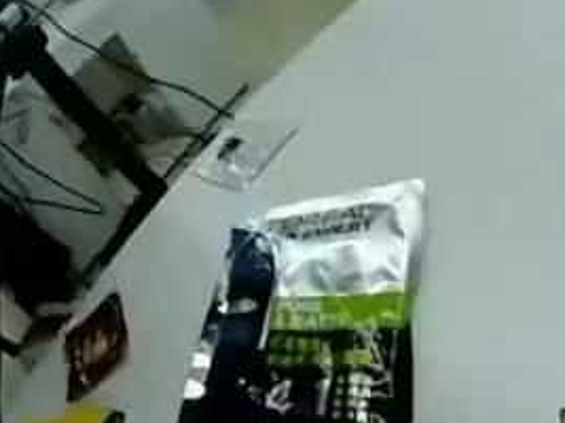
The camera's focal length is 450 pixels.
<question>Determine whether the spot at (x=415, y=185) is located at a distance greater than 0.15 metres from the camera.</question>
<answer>Yep.</answer>
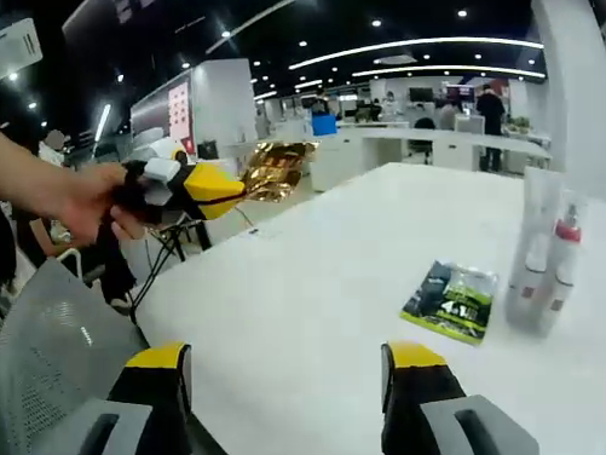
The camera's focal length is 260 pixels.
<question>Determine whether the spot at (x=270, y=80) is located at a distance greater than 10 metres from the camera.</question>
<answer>Nope.</answer>
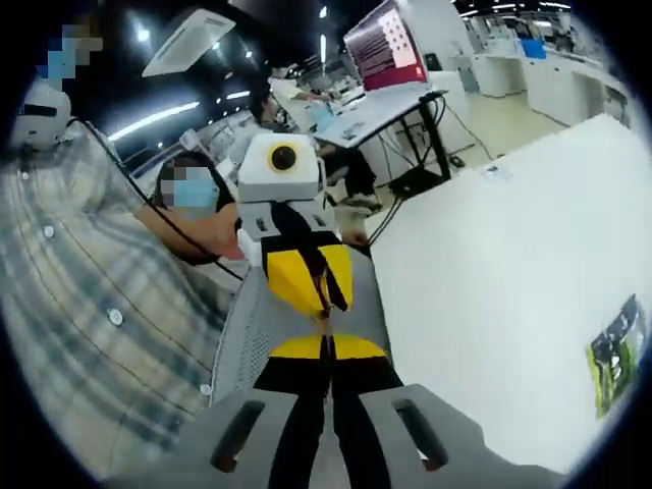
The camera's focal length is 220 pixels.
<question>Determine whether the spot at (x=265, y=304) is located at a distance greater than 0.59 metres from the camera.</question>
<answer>Nope.</answer>
